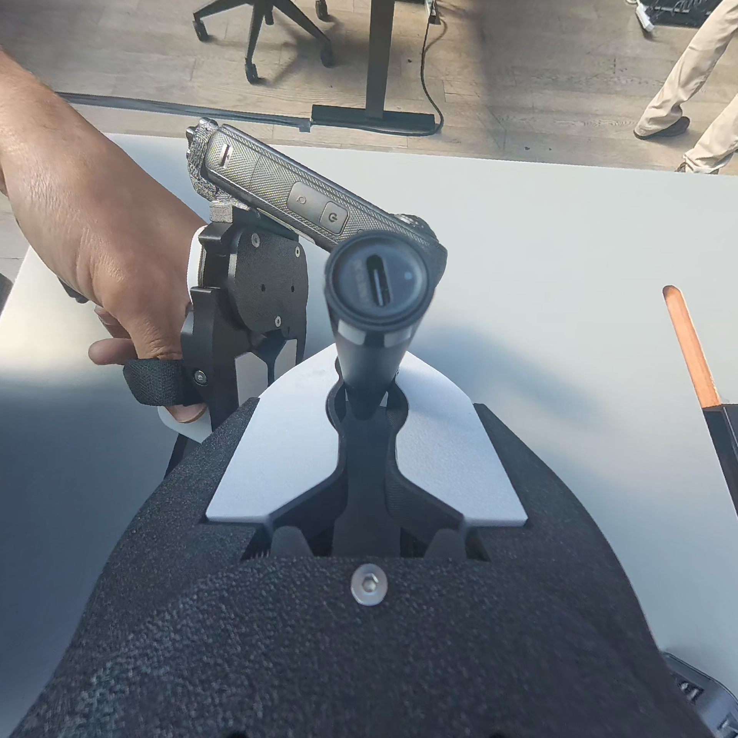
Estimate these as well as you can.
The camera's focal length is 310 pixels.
From the camera, how far is the spot at (173, 727)?
1) 71 millimetres
2) 37 millimetres
2) 37 millimetres
Does the gap between the lens and the spot at (174, 88) exceed 3000 millimetres?
1) Yes
2) No
2) No
For this photo, is the spot at (285, 60) or the spot at (683, 614) closer to the camera?
1) the spot at (285, 60)
2) the spot at (683, 614)
2) the spot at (683, 614)
How far is the spot at (105, 29) from me, looking through this camera?
1) 2476 millimetres
2) 4098 millimetres
3) 1496 millimetres
4) 6783 millimetres
3) 1496 millimetres
How far into the scene is the spot at (502, 316), counting from the camera?
1) 112 millimetres
2) 280 millimetres
3) 443 millimetres
4) 177 millimetres
2) 280 millimetres
Depth reading at the spot at (29, 203)?
1) 62 millimetres
2) 17 millimetres
3) 119 millimetres
4) 32 millimetres
3) 119 millimetres
